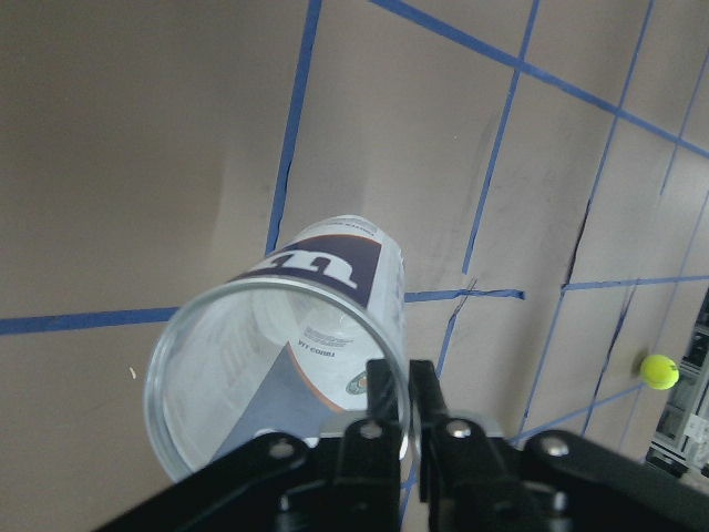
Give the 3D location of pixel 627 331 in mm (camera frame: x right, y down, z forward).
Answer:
(492, 126, 964)

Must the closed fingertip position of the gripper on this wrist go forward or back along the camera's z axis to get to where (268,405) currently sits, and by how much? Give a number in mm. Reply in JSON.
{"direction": "forward", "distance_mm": 56}

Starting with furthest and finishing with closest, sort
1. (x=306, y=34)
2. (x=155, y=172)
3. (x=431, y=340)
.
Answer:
(x=431, y=340) > (x=306, y=34) > (x=155, y=172)

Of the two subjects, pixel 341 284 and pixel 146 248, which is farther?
pixel 146 248

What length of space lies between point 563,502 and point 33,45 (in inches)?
11.44

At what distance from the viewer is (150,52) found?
284mm

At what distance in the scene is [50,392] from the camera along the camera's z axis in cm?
31.0

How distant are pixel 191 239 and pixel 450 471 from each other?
0.905ft

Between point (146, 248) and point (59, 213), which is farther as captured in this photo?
point (146, 248)

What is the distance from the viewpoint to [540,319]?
71.0cm

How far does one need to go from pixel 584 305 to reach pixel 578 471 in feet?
2.481

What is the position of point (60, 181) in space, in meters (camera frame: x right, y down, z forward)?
(-0.162, -0.045, 0.276)

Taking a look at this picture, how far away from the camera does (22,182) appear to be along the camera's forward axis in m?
0.265

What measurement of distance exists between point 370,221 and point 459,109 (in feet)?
0.434

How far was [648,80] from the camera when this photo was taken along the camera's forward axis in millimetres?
683

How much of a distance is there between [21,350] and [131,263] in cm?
7.6

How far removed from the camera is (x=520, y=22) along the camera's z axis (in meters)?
0.478

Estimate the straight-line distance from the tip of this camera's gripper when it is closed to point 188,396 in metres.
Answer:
0.080

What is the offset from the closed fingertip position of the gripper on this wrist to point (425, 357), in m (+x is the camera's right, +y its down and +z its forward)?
(0.056, 0.062, 0.401)

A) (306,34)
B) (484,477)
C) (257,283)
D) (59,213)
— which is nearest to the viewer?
(484,477)

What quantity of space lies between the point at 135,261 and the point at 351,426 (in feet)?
0.819

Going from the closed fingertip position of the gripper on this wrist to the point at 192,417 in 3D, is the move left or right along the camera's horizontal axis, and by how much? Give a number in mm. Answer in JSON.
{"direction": "left", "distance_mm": 73}

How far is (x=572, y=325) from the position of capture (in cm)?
78.7

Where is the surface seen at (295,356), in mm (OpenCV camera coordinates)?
(-32, 43, 241)

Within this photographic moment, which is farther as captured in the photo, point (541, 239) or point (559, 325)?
point (559, 325)

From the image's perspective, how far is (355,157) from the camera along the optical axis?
0.404 metres

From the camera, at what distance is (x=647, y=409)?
4.090ft
